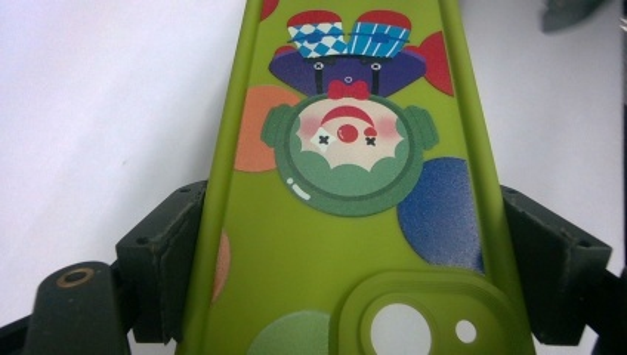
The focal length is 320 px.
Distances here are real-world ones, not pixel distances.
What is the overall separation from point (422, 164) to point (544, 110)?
161 mm

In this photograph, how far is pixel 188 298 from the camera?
0.223 ft

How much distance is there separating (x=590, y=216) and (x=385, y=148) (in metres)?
0.159

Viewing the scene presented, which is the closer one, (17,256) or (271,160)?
(271,160)

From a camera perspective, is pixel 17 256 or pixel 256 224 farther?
pixel 17 256

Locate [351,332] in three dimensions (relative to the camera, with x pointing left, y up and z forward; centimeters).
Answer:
(-0.7, -3.0, 6.1)

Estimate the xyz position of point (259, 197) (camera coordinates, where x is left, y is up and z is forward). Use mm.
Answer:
(13, -5, 75)

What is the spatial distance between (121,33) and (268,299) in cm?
20.1

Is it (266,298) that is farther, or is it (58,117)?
(58,117)

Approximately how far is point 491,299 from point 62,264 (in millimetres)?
176

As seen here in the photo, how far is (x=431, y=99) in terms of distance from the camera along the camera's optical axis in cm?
8.5

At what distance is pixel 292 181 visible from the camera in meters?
0.076

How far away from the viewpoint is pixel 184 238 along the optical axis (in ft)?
0.223

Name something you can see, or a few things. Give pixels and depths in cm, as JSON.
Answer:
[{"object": "case", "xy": [348, 222], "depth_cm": 7.2}]

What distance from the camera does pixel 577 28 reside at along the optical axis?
8.26 inches

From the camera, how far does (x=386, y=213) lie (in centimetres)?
7.2

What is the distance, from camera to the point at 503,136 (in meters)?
0.181

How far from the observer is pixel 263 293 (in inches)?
2.65
